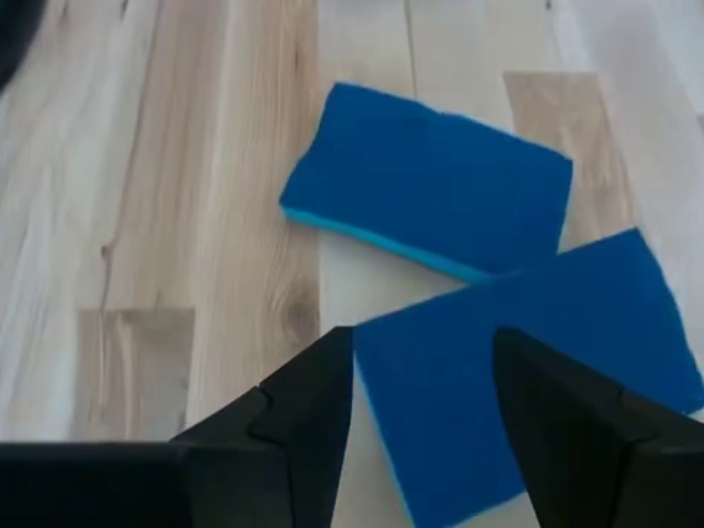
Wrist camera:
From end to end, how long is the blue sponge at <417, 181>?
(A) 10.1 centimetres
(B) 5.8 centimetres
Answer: (A)
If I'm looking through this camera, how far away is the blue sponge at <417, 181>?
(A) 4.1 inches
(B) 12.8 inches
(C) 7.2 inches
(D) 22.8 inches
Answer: (C)
